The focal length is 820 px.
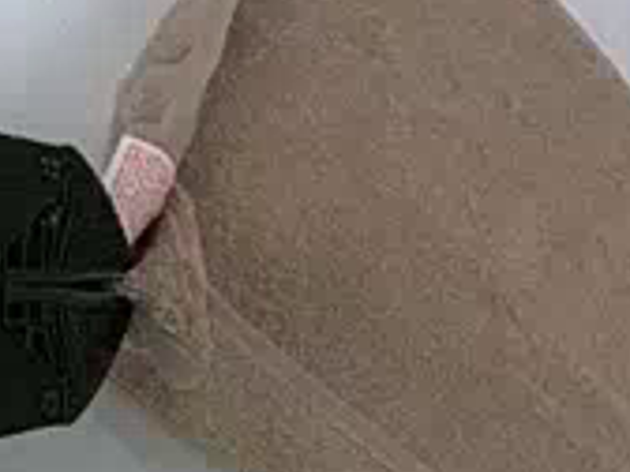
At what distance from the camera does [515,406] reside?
12.28 inches

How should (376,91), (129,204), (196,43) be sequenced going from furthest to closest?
1. (376,91)
2. (196,43)
3. (129,204)

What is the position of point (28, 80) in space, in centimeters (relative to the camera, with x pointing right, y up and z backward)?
(-9.1, 4.9, -27.4)

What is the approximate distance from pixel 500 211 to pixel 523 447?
103mm

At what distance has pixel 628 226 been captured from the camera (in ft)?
1.254

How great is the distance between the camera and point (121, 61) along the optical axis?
0.291m

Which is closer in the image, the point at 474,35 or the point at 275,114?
the point at 275,114

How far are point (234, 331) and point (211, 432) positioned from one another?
0.035 m

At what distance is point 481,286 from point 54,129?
0.171 metres

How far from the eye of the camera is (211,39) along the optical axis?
0.297 m

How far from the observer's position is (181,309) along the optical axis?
0.852 ft

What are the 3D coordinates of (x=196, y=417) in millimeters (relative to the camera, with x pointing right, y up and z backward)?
(-37, -58, -260)

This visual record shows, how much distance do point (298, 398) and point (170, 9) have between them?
0.482 ft

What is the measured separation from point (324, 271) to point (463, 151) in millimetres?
94

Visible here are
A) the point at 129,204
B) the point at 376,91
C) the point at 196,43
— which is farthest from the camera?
the point at 376,91

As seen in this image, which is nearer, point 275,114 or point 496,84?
point 275,114

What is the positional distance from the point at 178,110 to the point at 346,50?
0.089m

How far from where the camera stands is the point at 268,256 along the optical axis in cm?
29.2

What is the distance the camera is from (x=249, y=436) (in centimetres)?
26.4

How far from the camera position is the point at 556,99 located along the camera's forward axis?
0.387m

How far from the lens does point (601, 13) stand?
0.429 m

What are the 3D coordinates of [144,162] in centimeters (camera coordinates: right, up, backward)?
(-5.2, 2.2, -26.2)
